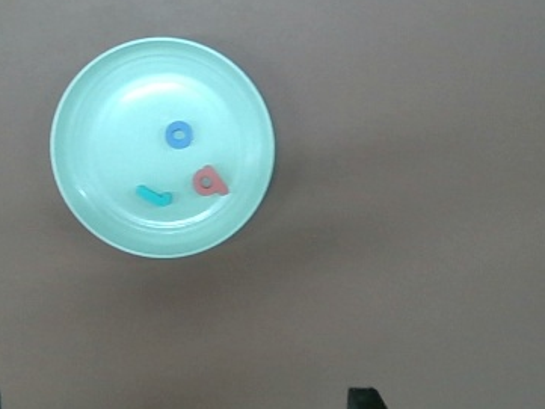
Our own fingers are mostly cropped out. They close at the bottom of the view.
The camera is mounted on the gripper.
Q: how far in front of the tool tip is the green plate near (163, 139), along the approach
A: 38.0 cm.
Q: How far does the green plate near (163, 139) sit to either side of the jaws?
A: Left by 3.5 cm.
Q: Find the gripper-frame vertical offset from the pointing axis to the green plate near (163, 139).
A: Up by 6.6 cm.
